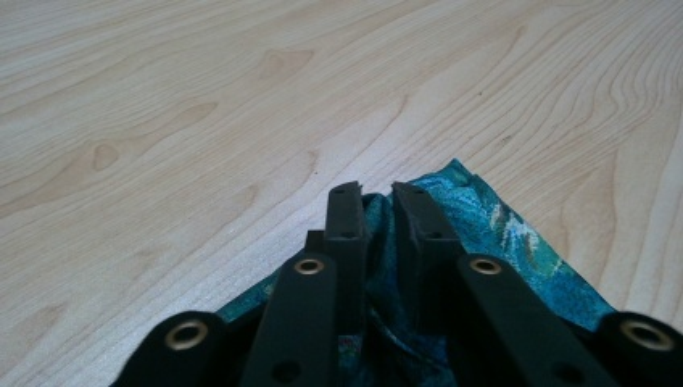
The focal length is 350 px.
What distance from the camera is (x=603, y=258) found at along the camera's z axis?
150 mm

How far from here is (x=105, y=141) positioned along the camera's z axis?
0.551 ft

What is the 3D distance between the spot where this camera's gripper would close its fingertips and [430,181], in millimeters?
29

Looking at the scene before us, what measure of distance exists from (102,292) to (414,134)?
15.3 cm

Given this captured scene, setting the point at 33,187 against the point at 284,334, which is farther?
the point at 33,187

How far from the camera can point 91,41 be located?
0.672ft

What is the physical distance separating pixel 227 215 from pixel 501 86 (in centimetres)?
16.9

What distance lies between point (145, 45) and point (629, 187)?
27.3 cm

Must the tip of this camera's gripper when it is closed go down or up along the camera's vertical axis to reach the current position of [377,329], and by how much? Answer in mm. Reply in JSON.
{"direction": "down", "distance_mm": 27}

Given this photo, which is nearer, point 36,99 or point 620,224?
point 620,224

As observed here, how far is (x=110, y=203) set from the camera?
151mm

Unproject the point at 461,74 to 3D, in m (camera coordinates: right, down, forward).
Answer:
(0.071, -0.071, 0.207)

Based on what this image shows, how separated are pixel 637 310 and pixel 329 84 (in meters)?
0.175

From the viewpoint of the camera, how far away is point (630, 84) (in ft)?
0.695

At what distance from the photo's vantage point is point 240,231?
147 mm

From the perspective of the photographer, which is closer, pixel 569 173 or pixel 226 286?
pixel 226 286

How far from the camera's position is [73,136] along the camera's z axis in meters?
0.168

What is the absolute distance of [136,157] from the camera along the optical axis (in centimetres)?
16.4

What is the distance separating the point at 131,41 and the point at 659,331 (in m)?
0.258

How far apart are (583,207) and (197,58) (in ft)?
0.716

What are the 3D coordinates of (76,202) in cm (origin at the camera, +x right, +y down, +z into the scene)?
(-11.5, 0.4, 15.0)

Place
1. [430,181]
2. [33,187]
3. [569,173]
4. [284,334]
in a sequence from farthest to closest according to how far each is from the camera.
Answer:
[569,173]
[33,187]
[430,181]
[284,334]

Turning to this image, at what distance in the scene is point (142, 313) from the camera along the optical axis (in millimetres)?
128

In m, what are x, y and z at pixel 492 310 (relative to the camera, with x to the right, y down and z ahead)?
(0.025, 0.019, 0.058)

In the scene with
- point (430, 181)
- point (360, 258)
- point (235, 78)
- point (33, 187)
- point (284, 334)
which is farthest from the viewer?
point (235, 78)

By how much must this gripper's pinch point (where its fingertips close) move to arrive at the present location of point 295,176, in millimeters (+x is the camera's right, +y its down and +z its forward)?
(-31, -16, 50)

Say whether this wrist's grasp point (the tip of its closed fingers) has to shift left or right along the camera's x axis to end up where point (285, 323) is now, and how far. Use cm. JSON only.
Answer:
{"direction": "left", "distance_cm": 1.9}
